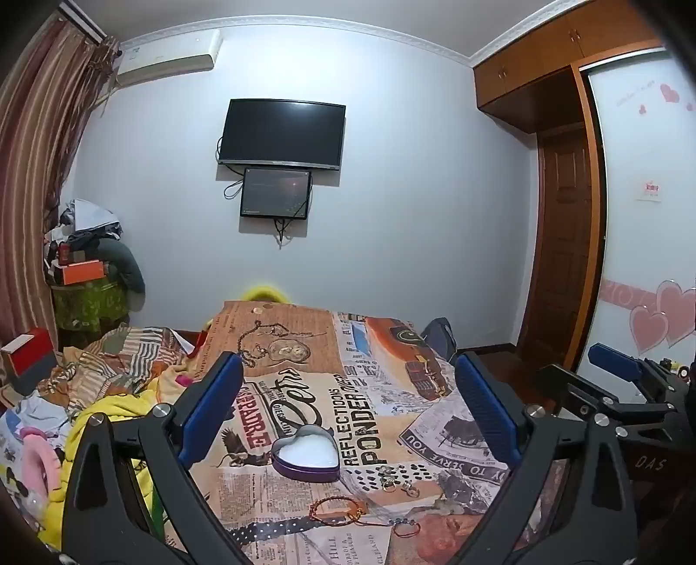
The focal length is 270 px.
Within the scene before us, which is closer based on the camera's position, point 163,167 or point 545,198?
point 163,167

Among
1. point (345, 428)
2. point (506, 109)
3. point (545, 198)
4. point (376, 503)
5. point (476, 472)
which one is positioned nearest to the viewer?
point (376, 503)

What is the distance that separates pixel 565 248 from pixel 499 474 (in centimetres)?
199.9

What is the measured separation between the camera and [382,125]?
1.55 meters

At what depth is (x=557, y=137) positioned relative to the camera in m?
1.49

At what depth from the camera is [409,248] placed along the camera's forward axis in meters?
1.75

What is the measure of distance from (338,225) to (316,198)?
21.1cm

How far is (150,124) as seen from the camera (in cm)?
120.3

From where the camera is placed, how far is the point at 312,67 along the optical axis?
137.4 cm

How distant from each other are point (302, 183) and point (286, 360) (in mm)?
1084

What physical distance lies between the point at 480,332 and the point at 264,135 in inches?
85.35

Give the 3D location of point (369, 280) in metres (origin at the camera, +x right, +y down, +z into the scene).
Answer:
(0.133, -0.001, 1.732)

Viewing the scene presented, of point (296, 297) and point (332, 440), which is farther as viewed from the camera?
point (296, 297)

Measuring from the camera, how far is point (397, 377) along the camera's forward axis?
0.71m

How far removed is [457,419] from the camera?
0.46 metres

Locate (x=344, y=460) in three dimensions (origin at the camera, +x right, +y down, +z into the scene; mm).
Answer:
(-7, 282, 349)

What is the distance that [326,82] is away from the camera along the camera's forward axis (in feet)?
4.65

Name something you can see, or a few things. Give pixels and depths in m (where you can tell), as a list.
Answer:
- beaded bracelet (337,509)
- long chain necklace (242,343)
- red box (31,357)
- open heart-shaped purple tin (307,454): 0.327 m
- newspaper-print cloth (392,391)
